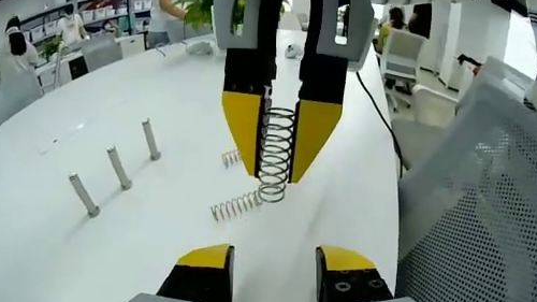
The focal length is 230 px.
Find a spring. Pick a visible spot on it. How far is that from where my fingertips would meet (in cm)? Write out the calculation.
Where the fingertips would meet: at (286, 249), depth ≈ 11.6 cm
Spring: at (237, 205), depth ≈ 22.4 cm
Forward = object depth - fingertip depth = 22.4 - 11.6 = 10.8 cm
Right of the fingertips ≈ -4.7 cm
Down from the fingertips ≈ 0.5 cm
Total distance = sqrt(forward^2 + right^2 + down^2) = sqrt(10.8^2 + (-4.7)^2 + 0.5^2) = 11.8 cm
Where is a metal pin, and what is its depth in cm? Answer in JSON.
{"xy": [92, 209], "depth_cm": 18.1}
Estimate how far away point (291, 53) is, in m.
0.788
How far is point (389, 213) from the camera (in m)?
0.220
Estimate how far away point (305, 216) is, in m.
0.217
